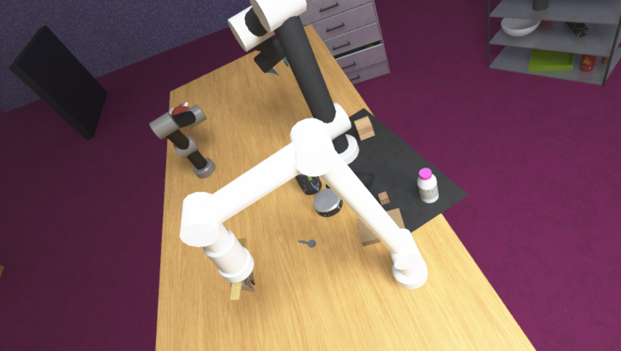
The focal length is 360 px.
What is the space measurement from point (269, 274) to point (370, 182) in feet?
1.282

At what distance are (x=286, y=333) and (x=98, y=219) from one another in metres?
2.177

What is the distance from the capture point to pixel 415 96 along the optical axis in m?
2.227

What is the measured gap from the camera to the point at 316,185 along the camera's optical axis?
111.1cm

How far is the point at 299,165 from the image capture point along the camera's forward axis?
0.516 metres

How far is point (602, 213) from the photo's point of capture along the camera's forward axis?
4.641 ft

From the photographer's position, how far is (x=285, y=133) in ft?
4.545

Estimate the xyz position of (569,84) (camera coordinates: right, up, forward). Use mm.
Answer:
(1332, 466, 1874)

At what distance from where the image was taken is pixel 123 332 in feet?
6.016

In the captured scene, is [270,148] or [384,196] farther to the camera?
[270,148]

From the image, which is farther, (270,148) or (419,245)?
(270,148)

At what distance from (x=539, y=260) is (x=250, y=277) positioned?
117.9 cm

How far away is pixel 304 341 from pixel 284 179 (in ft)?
1.613

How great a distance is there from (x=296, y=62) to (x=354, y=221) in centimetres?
45.5

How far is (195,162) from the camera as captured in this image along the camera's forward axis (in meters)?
1.337

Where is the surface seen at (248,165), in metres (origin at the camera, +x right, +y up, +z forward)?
(-0.228, 0.038, 1.340)

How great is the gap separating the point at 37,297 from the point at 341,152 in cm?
221.3

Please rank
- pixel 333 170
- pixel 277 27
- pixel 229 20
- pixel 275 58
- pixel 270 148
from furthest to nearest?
pixel 270 148 > pixel 275 58 > pixel 229 20 > pixel 277 27 > pixel 333 170

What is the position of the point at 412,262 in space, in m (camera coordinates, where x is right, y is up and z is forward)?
(0.214, -0.182, 0.764)

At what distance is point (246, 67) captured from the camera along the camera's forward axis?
6.079 ft

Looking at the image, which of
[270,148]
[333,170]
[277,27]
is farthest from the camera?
[270,148]

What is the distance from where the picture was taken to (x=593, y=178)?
4.969 ft

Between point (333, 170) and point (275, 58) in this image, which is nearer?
point (333, 170)
